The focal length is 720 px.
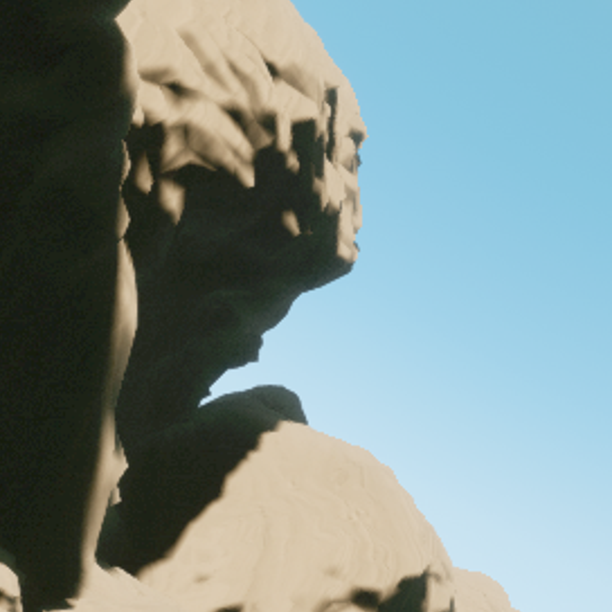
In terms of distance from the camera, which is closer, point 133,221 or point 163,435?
point 133,221

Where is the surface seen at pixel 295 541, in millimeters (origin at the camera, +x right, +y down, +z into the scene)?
(-80, 9701, 35130)

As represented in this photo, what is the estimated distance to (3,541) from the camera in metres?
24.4

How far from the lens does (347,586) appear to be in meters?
35.2

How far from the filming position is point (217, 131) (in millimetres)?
31988

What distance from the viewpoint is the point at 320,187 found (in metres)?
43.6

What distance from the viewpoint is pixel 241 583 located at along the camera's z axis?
33.1m

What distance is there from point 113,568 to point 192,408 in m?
15.2

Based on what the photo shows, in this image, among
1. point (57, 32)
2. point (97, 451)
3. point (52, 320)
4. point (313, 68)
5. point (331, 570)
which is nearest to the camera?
point (57, 32)

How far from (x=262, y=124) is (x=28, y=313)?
48.6 feet

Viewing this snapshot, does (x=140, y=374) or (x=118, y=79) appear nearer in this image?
(x=118, y=79)

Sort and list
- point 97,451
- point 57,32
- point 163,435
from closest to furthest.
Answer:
point 57,32 < point 97,451 < point 163,435

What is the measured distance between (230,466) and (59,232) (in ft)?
56.0

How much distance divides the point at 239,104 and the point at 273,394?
29150 mm

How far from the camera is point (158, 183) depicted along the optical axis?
2953 centimetres

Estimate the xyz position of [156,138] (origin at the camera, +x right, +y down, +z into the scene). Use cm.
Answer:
(-582, -685, 2911)

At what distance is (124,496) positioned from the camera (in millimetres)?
34907

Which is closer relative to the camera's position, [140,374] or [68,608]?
[68,608]

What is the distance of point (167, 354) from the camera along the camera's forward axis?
40600mm

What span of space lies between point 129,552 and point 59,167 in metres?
16.7

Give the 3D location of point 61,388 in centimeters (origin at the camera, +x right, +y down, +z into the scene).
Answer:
(-764, 221, 2629)

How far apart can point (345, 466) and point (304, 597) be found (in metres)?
8.13

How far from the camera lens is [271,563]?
34110 millimetres
